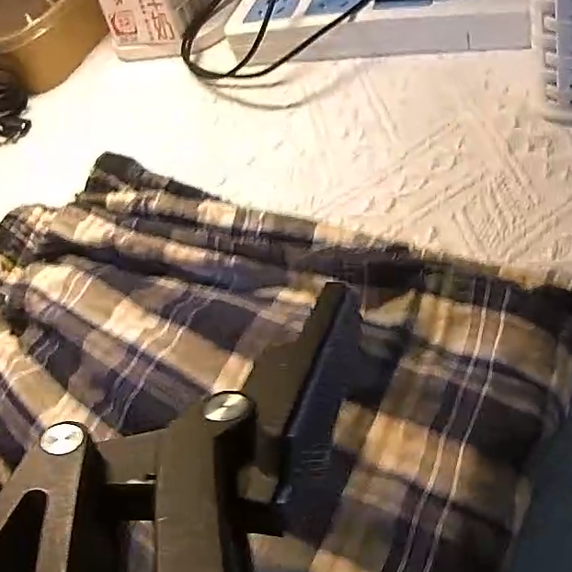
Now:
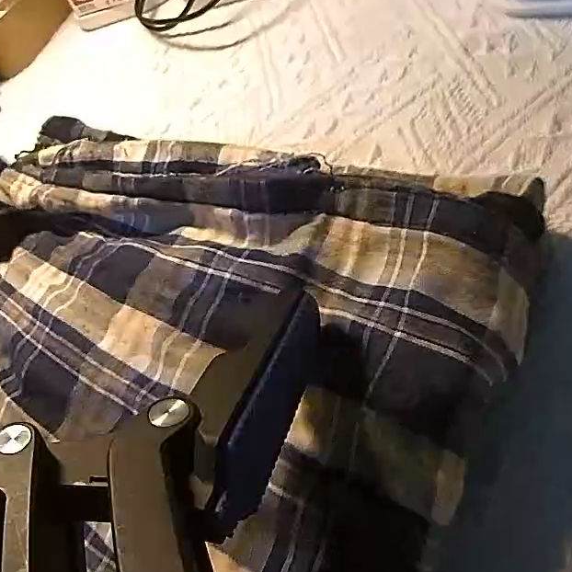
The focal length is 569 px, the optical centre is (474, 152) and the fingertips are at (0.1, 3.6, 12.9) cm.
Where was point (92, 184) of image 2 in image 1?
[182, 238]
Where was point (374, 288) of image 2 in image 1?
[461, 355]
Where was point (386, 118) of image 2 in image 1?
[440, 203]
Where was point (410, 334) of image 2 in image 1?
[494, 392]
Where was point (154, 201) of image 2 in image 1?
[252, 264]
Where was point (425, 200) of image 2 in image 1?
[499, 288]
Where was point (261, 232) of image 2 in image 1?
[359, 301]
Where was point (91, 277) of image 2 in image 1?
[191, 325]
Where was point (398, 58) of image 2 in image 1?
[448, 148]
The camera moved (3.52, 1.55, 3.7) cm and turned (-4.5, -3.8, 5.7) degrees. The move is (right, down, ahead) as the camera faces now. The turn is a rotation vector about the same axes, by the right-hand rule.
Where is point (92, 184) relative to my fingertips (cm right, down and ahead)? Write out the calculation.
Match in image 1: (182, 238)
Lens distortion: too large to triangulate
Depth ≈ 15.7 cm
Right of the camera ≈ -12.7 cm
Down from the camera ≈ 1.1 cm
Offset = (right, down, depth) - fingertips = (-12.7, 1.1, 15.7) - (0.1, 3.6, 12.9) = (-12.8, -2.5, 2.8) cm
Would closing now pinch that exact spot? no
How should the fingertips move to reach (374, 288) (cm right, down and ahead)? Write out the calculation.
Match in image 1: (461, 355)
Lens distortion: small
Corrected for the turn = (461, 355) rotated by (4.5, 3.8, -5.7) degrees = (516, 305)
Disparity in x = 516 - 374 = 142 px
Pixels from centre = 516 - 474 = 42 px
Depth = (focal length · move right - pixels from centre · move ahead) / disparity = (569 · 3.52 - 42 · 3.7) / 142 = (2002.88 - 155.4) / 142 = 1847.48 / 142 = 13.0 cm
Right of the camera = (x - centre x) · depth / focal length = (374 - 474) · 13.0 / 569 = -2.3 cm
Down from the camera = (y - centre y) · depth / focal length = (288 - 152) · 13.0 / 569 = 3.1 cm
Offset = (right, down, depth) - fingertips = (-2.3, 3.1, 13.0) - (0.1, 3.6, 12.9) = (-2.4, -0.5, 0.1) cm
Would closing now pinch that exact spot? maybe
